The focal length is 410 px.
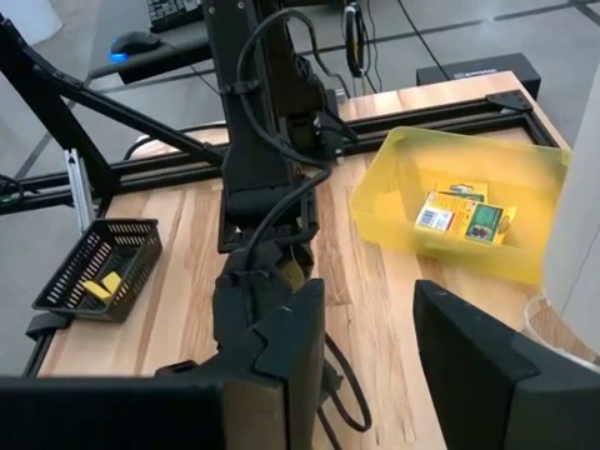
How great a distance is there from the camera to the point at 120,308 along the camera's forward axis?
1.811 ft

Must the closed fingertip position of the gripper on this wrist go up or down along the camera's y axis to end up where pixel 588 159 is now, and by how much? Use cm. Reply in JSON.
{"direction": "up", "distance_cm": 5.4}

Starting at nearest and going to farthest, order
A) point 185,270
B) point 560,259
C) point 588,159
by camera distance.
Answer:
point 588,159
point 560,259
point 185,270

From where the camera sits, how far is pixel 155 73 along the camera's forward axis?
1033mm

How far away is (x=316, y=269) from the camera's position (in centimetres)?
54.7

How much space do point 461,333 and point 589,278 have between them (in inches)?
8.01

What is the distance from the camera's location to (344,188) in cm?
64.2

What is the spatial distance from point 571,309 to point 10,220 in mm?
2550

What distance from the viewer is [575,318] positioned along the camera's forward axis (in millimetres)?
243

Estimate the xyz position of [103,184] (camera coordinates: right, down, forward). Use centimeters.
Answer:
(-34.0, -7.1, 72.7)

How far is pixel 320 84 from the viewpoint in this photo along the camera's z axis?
619mm

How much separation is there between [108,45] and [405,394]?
108.4 centimetres

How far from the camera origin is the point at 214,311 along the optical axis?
28.6cm

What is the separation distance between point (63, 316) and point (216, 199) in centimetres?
27.4

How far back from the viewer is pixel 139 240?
630 mm

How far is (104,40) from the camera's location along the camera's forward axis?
1095 millimetres

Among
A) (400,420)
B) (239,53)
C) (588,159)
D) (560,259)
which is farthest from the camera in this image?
(400,420)

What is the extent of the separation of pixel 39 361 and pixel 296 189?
17.38 inches

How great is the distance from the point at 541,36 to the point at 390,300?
2663 millimetres

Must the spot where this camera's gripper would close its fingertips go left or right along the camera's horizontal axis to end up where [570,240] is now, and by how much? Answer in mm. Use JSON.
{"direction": "right", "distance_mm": 146}

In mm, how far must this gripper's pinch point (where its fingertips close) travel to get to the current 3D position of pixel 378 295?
405

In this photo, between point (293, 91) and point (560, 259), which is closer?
point (560, 259)

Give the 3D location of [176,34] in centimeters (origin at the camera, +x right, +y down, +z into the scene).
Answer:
(-31.3, -48.9, 105.8)

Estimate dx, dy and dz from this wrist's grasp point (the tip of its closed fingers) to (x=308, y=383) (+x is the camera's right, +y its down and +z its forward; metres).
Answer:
(-0.017, 0.012, -0.030)

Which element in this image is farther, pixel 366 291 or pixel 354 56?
pixel 354 56

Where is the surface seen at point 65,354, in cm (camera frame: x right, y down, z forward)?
(-30.0, 16.6, 54.0)

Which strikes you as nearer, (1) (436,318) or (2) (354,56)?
(1) (436,318)
